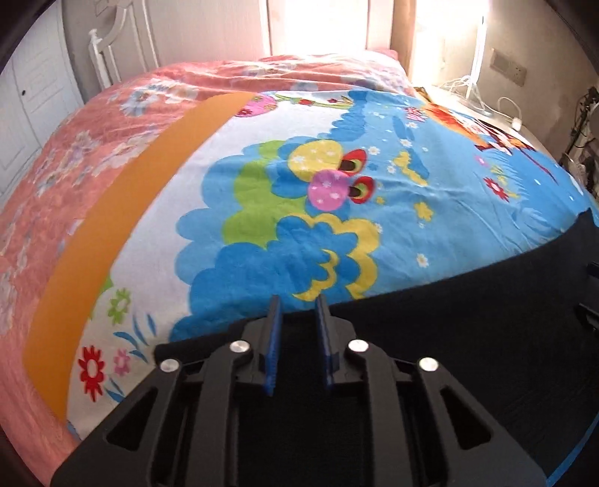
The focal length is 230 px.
When you look at this picture and think about how far things are from the camera, which would you say is nearer, the surface at 240,178 or the surface at 330,272?
[A] the surface at 240,178
[B] the surface at 330,272
[B] the surface at 330,272
Which would the camera see as farther away: the surface at 164,412 or the surface at 496,235?
[A] the surface at 496,235
[B] the surface at 164,412
[A] the surface at 496,235
Does the camera see the surface at 287,280 from a shorter distance than the orange border strip at 124,232?
[A] Yes
[B] No
[A] Yes
need distance the surface at 496,235 to the orange border strip at 124,232
[A] 18.0cm
[B] 35.4cm
[B] 35.4cm
How far does the camera sit from the surface at 297,244?
[A] 16.9cm
[B] 102.9cm
[C] 30.9cm
[D] 56.4cm
[A] 16.9cm
